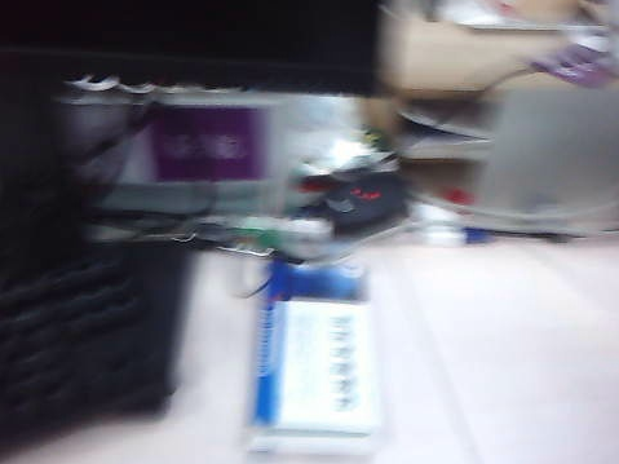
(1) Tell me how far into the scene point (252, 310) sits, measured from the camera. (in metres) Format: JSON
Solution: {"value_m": 0.549}
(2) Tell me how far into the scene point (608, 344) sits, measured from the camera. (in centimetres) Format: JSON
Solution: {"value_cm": 54.7}
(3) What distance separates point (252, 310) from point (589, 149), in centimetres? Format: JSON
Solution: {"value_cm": 39.3}
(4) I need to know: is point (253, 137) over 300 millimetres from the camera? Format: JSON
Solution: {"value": true}
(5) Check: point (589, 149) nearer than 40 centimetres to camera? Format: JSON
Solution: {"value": false}
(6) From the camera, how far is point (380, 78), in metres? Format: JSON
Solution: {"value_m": 0.325}
